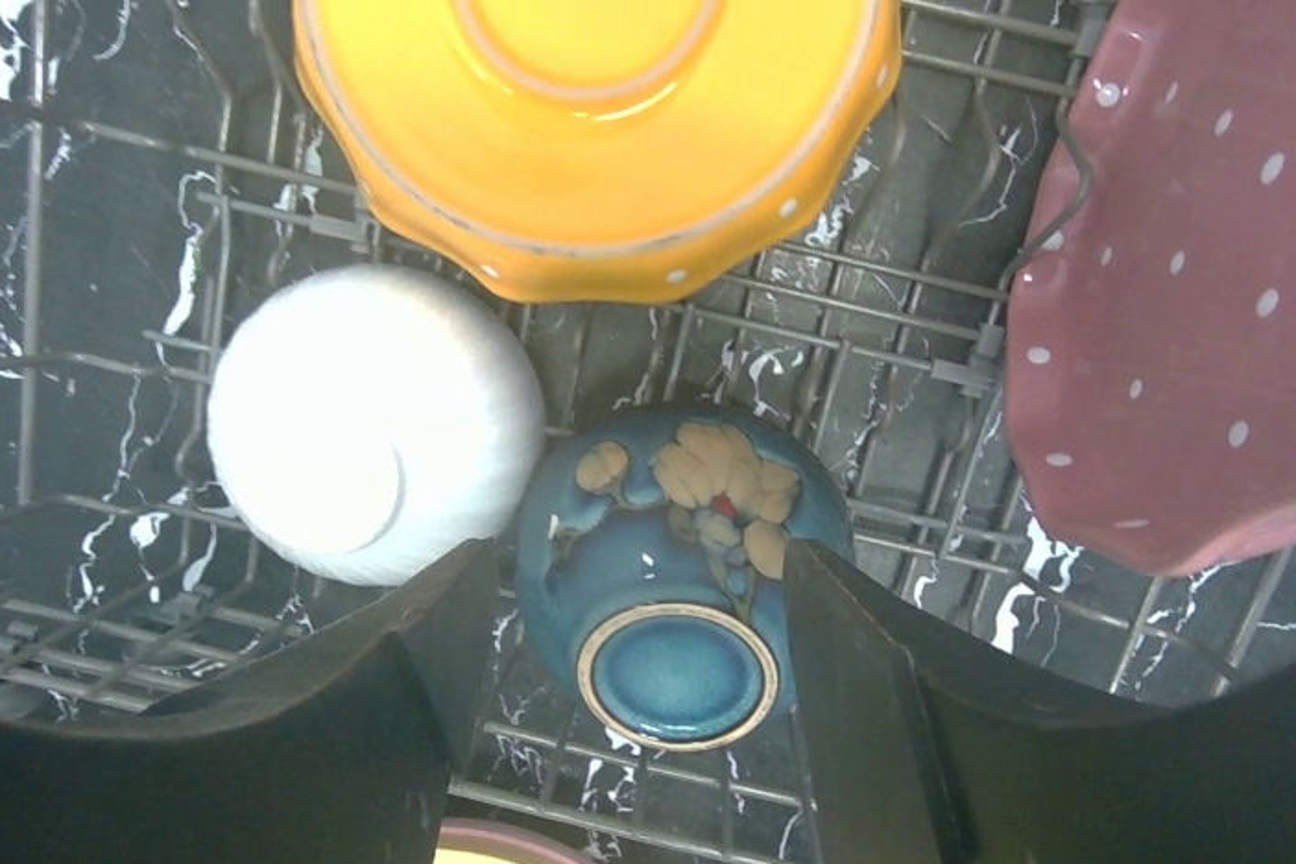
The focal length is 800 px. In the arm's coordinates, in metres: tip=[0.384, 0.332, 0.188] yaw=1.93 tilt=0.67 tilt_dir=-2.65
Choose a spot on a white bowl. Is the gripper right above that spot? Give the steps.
White bowl: pixel (373, 397)
Where the gripper would land: (673, 447)
Offset right in the image ≈ -0.089 m
Offset up in the image ≈ 0.015 m
Image right, in the arm's axes = (cos(yaw), sin(yaw)) = (cos(1.93), sin(1.93)) = (-0.352, 0.936)
Image up, in the arm's axes = (-sin(yaw), cos(yaw)) = (-0.936, -0.352)
Move = offset right × image right + offset up × image up = -0.089 × (-0.352, 0.936) + 0.015 × (-0.936, -0.352) = (0.017, -0.089) m
New position = tip + move = (0.384, 0.332) + (0.017, -0.089) = (0.401, 0.243) m
Distance to move = √(0.017² + (-0.089)²) = 0.091 m
Lined up (within 0.02 m)? 0.091 ≥ 0.02, so no
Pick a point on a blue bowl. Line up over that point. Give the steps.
Blue bowl: pixel (672, 497)
Where the gripper would land: (673, 447)
Offset right in the image ≈ 0.000 m
Offset up in the image ≈ -0.013 m
Image right, in the arm's axes = (cos(yaw), sin(yaw)) = (cos(1.93), sin(1.93)) = (-0.352, 0.936)
Image up, in the arm's axes = (-sin(yaw), cos(yaw)) = (-0.936, -0.352)
Move = offset right × image right + offset up × image up = 0.000 × (-0.352, 0.936) + (-0.013) × (-0.936, -0.352) = (0.012, 0.005) m
New position = tip + move = (0.384, 0.332) + (0.012, 0.005) = (0.396, 0.337) m
Distance to move = √(0.012² + 0.005²) = 0.013 m
Lined up to begin with (within 0.02 m)? 0.013 < 0.02, so yes
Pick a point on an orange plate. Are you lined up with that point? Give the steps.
Orange plate: pixel (597, 143)
Where the gripper would land: (673, 447)
Offset right in the image ≈ -0.023 m
Offset up in the image ≈ 0.090 m
Image right, in the arm's axes = (cos(yaw), sin(yaw)) = (cos(1.93), sin(1.93)) = (-0.352, 0.936)
Image up, in the arm's axes = (-sin(yaw), cos(yaw)) = (-0.936, -0.352)
Move = offset right × image right + offset up × image up = -0.023 × (-0.352, 0.936) + 0.090 × (-0.936, -0.352) = (-0.076, -0.053) m
New position = tip + move = (0.384, 0.332) + (-0.076, -0.053) = (0.308, 0.279) m
Distance to move = √((-0.076)² + (-0.053)²) = 0.093 m
Lined up (within 0.02 m)? 0.093 ≥ 0.02, so no
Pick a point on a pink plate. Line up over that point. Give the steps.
Pink plate: pixel (1221, 342)
Where the gripper would land: (673, 447)
Offset right in the image ≈ 0.129 m
Offset up in the image ≈ 0.035 m
Image right, in the arm's axes = (cos(yaw), sin(yaw)) = (cos(1.93), sin(1.93)) = (-0.352, 0.936)
Image up, in the arm's axes = (-sin(yaw), cos(yaw)) = (-0.936, -0.352)
Move = offset right × image right + offset up × image up = 0.129 × (-0.352, 0.936) + 0.035 × (-0.936, -0.352) = (-0.078, 0.108) m
New position = tip + move = (0.384, 0.332) + (-0.078, 0.108) = (0.306, 0.440) m
Distance to move = √((-0.078)² + 0.108²) = 0.133 m
Lined up to begin with (within 0.02 m)? 0.133 ≥ 0.02, so no
